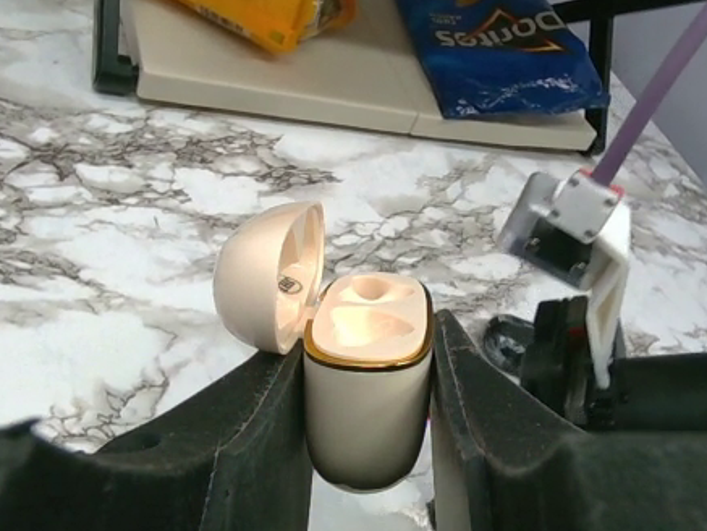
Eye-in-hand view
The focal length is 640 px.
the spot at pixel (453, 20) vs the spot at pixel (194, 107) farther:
The spot at pixel (453, 20)
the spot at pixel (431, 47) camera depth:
23.8 in
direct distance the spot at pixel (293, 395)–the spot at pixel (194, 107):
16.1 in
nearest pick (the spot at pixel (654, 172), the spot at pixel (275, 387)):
The spot at pixel (275, 387)
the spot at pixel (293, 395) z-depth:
4.1 in
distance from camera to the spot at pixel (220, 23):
19.2 in
